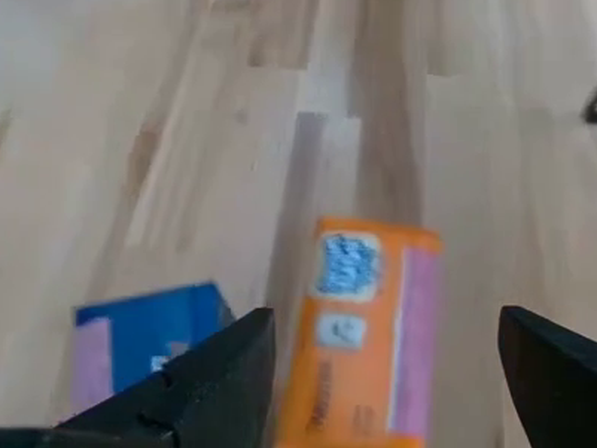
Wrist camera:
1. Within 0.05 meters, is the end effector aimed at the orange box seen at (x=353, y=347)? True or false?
True.
